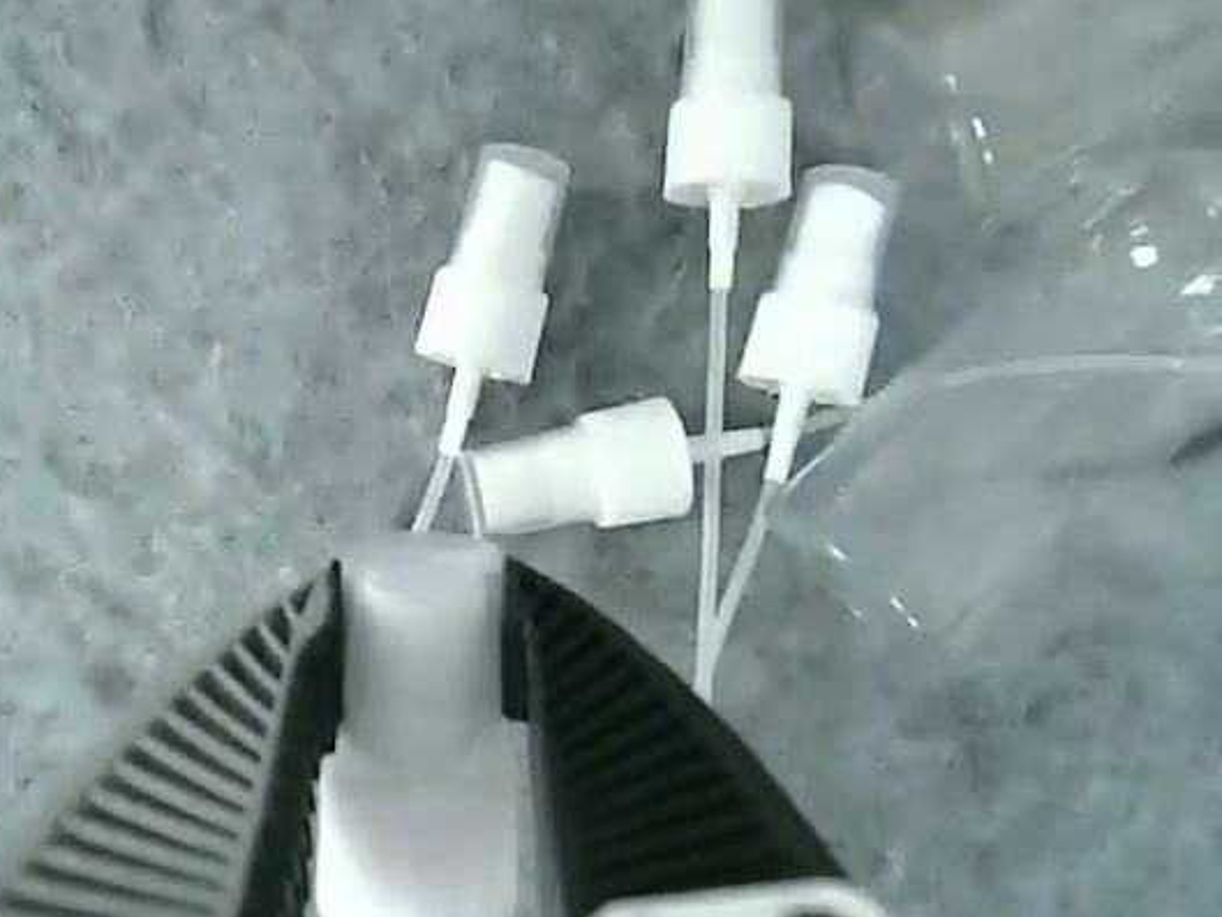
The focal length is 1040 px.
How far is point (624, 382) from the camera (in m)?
0.197
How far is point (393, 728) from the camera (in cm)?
13.0
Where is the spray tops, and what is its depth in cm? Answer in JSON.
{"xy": [495, 296], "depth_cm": 18.3}
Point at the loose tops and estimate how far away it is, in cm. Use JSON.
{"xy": [587, 467], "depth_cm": 18.2}
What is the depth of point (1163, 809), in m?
0.191
